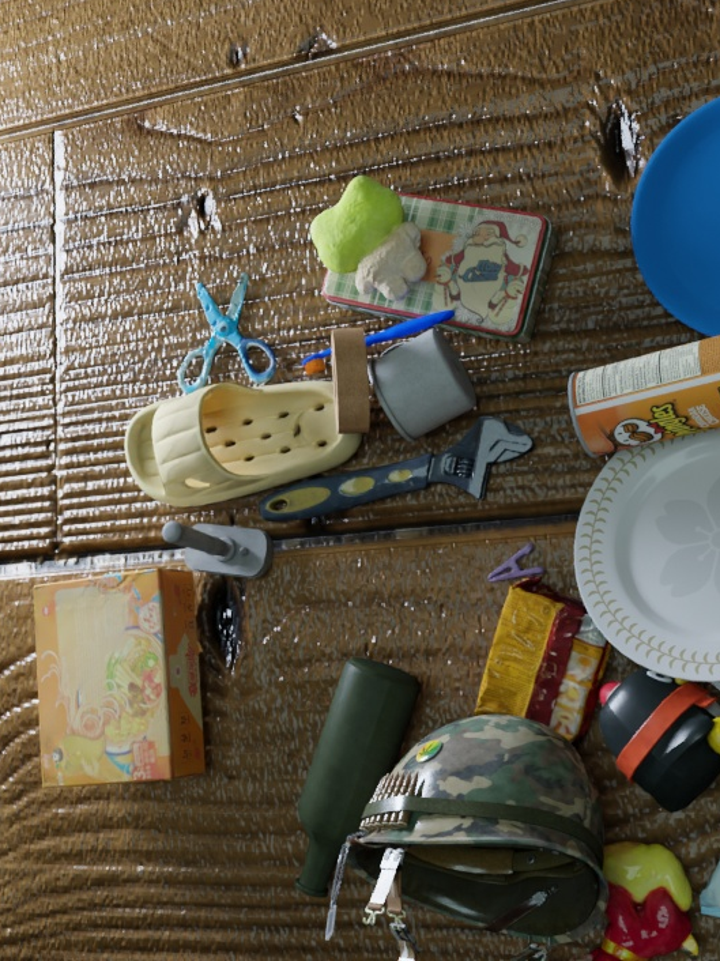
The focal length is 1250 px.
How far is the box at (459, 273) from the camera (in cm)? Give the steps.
Endpoints: (326, 270), (535, 310)
Physical size ≈ 19.5 cm
Apparent size = √((535 - 326)² + (310 - 270)²) = 213 px
Distance from the camera = focal length × physical size / apparent size = 1250 × 19.5 / 213 = 114.4 cm
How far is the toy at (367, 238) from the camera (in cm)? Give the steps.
Endpoints: (319, 214), (404, 298)
Physical size ≈ 10.8 cm
Apparent size = √((404 - 319)² + (298 - 214)²) = 120 px
Distance from the camera = focal length × physical size / apparent size = 1250 × 10.8 / 120 = 112.5 cm
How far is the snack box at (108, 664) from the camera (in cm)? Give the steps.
Endpoints: (122, 572), (121, 782)
Physical size ≈ 20.1 cm
Apparent size = √((122 - 121)² + (782 - 572)²) = 210 px
Distance from the camera = focal length × physical size / apparent size = 1250 × 20.1 / 210 = 119.6 cm
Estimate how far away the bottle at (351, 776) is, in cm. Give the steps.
Endpoints: (385, 663), (307, 895)
Physical size ≈ 21.6 cm
Apparent size = √((385 - 307)² + (895 - 663)²) = 245 px
Distance from the camera = focal length × physical size / apparent size = 1250 × 21.6 / 245 = 110.2 cm
